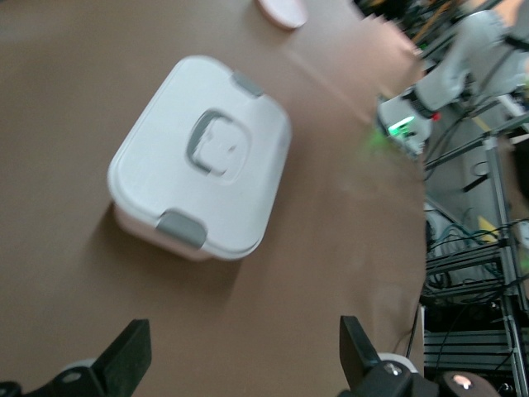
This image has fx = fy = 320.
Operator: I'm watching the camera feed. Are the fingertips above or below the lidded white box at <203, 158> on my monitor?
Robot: below
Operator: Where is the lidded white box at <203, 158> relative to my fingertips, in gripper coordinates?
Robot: 8.6 cm left, 10.0 cm up, 33.3 cm forward
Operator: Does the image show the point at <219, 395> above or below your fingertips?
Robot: below
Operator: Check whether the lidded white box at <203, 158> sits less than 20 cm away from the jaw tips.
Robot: no
